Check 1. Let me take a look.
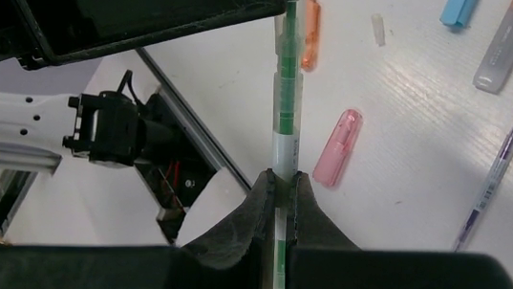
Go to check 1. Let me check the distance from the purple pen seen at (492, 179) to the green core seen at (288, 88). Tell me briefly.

About 25.4cm apart.

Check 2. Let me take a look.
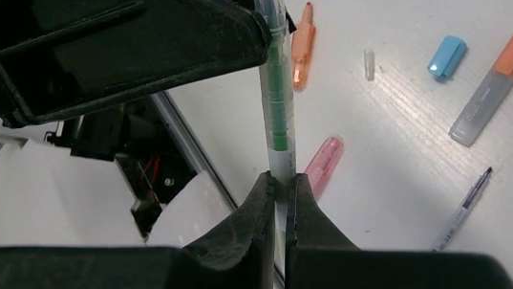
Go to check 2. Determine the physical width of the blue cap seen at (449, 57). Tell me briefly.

Best guess: 2.6cm.

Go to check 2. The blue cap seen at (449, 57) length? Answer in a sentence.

My estimate is 4.7cm.

